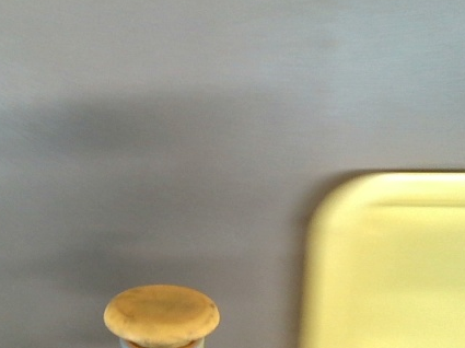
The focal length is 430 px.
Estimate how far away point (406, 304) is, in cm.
25.8
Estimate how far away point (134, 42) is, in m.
0.24
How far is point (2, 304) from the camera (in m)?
0.30
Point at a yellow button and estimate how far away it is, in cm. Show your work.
Location: (157, 316)
Edges: (104, 317), (219, 317)
Size in the image = 219 - 104 = 115 px
Real size ≈ 3.7 cm
Distance from the camera = focal length * real size / size in the image = 430 * 3.7 / 115 = 13.8 cm
